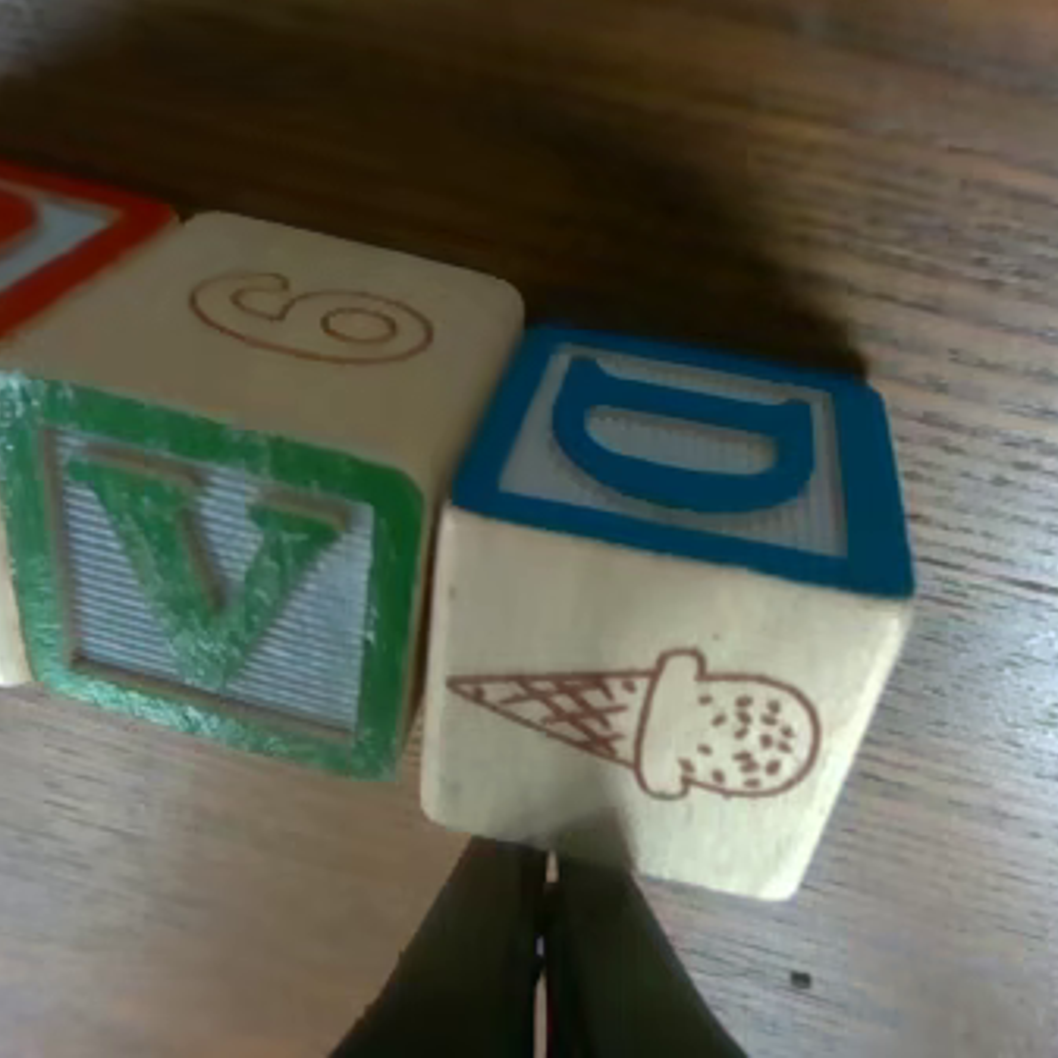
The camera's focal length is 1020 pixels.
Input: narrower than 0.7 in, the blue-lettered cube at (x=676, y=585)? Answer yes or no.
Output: no
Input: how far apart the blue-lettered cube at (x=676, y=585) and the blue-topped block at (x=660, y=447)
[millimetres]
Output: around 12 mm
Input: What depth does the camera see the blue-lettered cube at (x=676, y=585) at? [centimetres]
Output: around 6.0 cm
